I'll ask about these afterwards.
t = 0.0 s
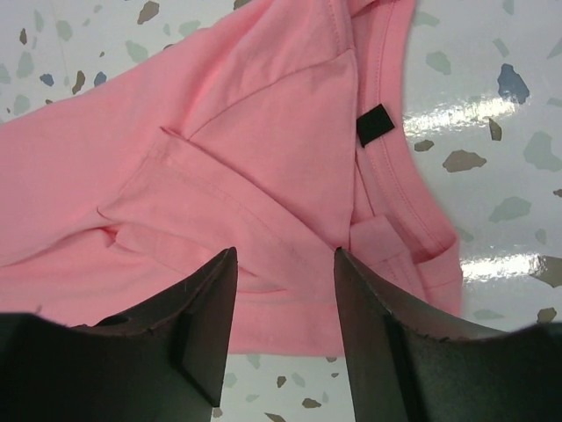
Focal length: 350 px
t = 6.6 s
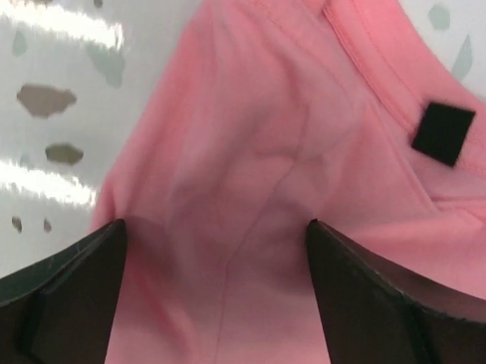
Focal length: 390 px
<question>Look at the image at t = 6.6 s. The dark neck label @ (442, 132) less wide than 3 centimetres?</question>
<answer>yep</answer>
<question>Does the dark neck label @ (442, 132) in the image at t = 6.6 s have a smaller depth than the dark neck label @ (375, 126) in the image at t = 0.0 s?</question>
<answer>yep</answer>
